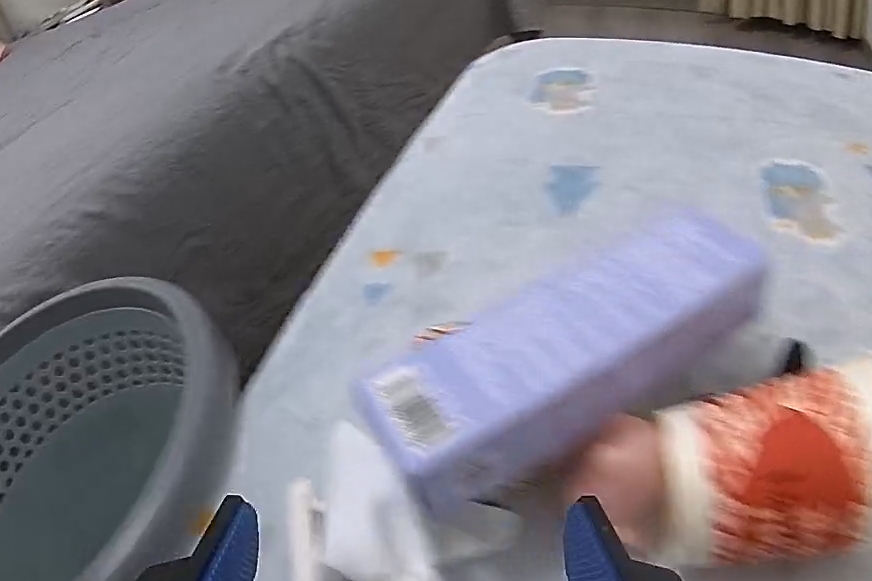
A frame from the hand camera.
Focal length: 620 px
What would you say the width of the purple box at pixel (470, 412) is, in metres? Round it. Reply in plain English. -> A grasp on the purple box at pixel (470, 412) requires a jaw opening of about 0.05 metres.
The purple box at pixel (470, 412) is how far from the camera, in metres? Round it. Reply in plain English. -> Measured from the camera, the purple box at pixel (470, 412) is 0.18 metres away.
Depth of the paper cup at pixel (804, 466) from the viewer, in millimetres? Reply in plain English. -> From the viewpoint of this photo, the paper cup at pixel (804, 466) is 153 millimetres away.
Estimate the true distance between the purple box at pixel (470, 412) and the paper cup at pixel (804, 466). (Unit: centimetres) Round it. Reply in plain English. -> A string stretched from the purple box at pixel (470, 412) to the paper cup at pixel (804, 466) would measure 10 centimetres.
